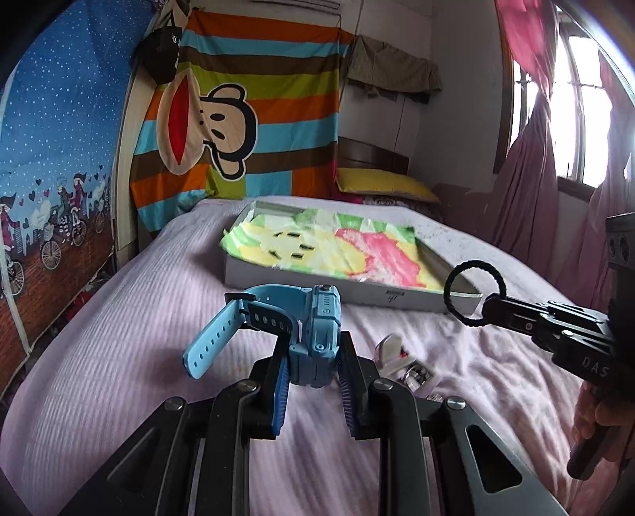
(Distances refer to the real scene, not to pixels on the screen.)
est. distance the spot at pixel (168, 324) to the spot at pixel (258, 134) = 1.556 meters
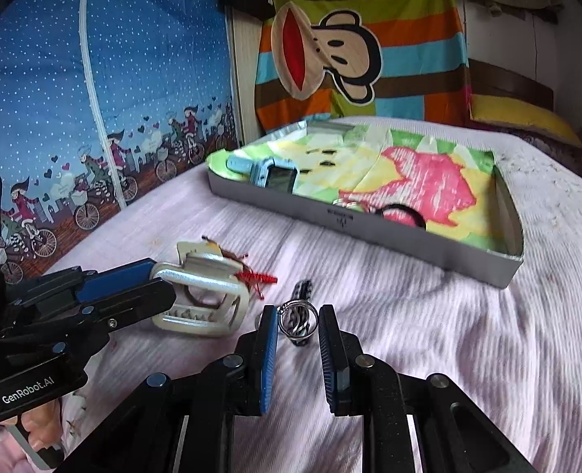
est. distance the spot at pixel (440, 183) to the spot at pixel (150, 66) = 1.026 meters
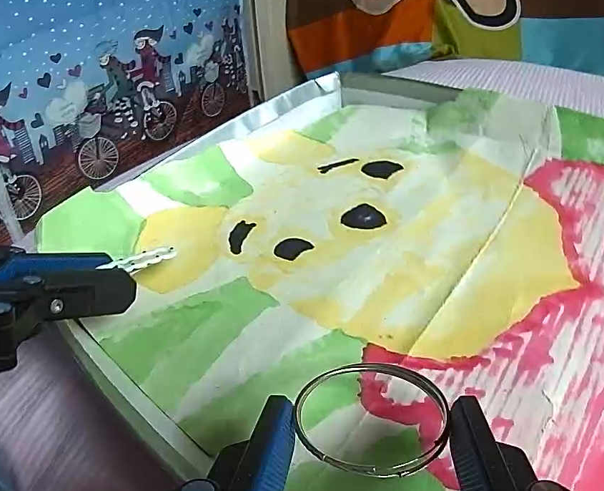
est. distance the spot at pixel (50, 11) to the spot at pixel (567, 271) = 0.919 meters
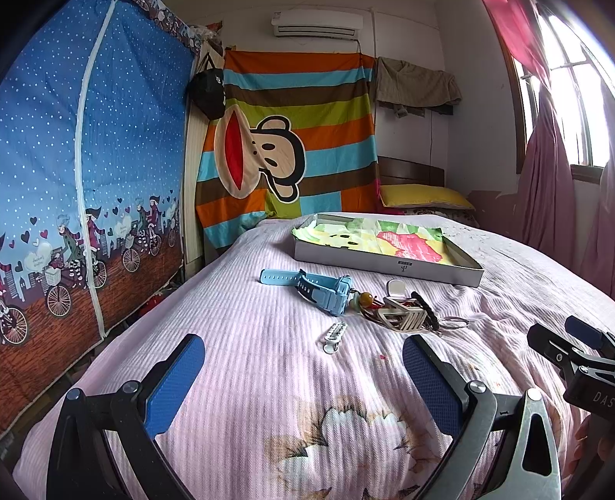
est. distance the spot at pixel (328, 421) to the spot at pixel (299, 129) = 1.876 meters
